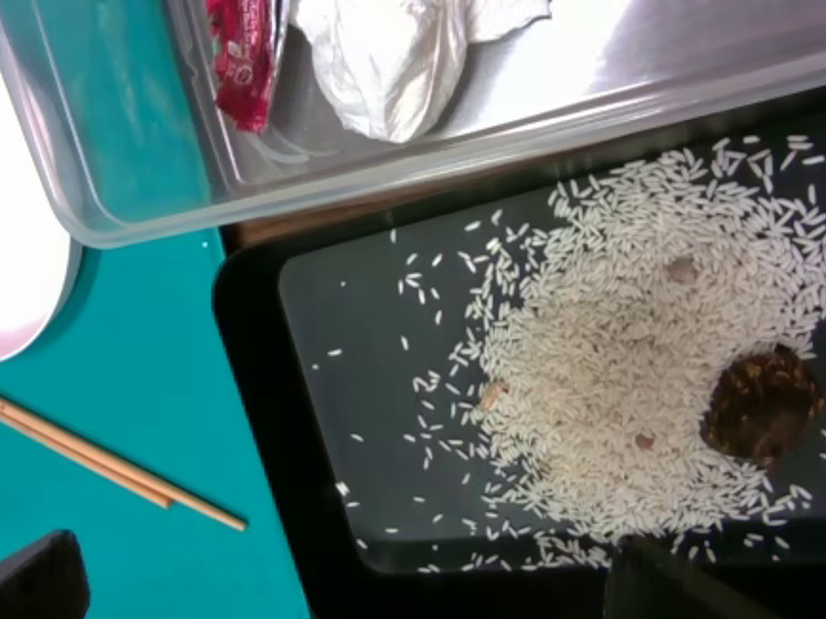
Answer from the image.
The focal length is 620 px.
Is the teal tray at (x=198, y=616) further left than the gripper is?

Yes.

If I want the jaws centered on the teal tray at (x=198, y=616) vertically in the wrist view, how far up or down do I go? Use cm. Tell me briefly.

A correction of 23.3 cm down.

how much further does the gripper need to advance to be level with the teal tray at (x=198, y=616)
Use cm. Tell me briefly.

Still 19.5 cm.

